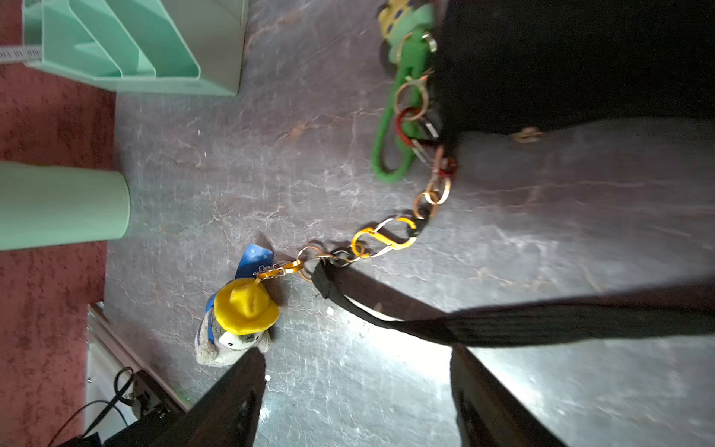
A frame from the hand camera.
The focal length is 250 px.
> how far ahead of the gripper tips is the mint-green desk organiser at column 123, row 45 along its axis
Around 11.6 inches.
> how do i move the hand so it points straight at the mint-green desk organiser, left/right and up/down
Left: 11.1 inches and up: 5.0 inches.
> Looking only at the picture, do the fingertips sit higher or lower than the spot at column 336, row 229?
Lower.
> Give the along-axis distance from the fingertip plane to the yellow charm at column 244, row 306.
Around 4.0 inches.
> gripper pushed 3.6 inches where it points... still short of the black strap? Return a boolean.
False
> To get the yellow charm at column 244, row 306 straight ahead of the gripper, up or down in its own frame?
Down.
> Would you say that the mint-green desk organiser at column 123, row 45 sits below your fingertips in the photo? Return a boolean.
False.
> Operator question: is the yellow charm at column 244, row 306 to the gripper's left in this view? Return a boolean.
True
